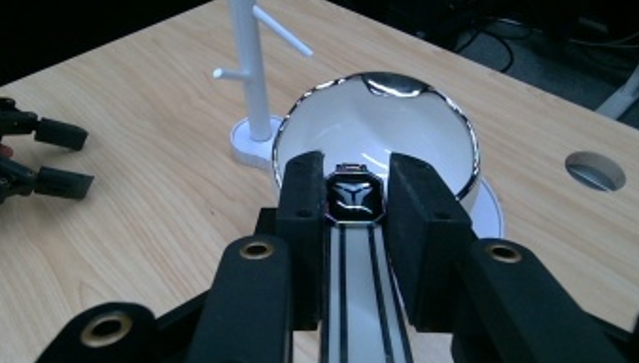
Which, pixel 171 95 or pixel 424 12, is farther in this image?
pixel 424 12

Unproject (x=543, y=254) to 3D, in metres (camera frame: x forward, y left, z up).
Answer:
(0.309, -0.170, -0.055)

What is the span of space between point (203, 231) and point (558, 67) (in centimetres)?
168.3

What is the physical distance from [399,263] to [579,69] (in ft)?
6.007

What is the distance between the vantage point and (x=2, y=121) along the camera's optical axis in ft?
1.124

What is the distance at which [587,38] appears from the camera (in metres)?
1.694

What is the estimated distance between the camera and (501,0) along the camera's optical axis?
5.606ft

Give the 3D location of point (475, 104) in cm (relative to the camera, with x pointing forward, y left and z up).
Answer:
(43.2, -16.5, 8.1)

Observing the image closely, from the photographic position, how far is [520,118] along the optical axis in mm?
416

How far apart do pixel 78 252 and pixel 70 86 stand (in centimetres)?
25.0

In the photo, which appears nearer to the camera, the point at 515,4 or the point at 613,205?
the point at 613,205

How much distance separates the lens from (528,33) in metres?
1.749

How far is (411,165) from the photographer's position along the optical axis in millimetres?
102

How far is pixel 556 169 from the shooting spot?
0.368m

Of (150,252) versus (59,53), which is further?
(59,53)

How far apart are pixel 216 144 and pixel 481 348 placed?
361 mm

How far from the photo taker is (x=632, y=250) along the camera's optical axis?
0.310 meters
